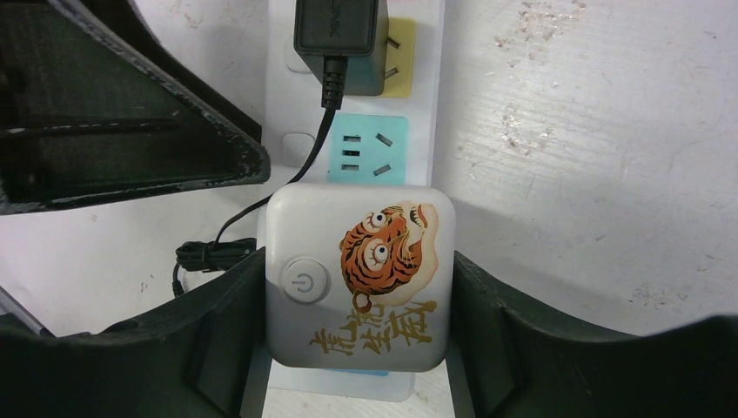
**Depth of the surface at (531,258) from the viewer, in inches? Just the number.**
6.9

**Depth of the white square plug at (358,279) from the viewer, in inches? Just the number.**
4.3

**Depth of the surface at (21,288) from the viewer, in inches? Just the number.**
15.4

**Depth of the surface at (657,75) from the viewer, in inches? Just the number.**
6.0

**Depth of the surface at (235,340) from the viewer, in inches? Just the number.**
3.7

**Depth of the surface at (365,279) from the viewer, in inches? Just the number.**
4.3

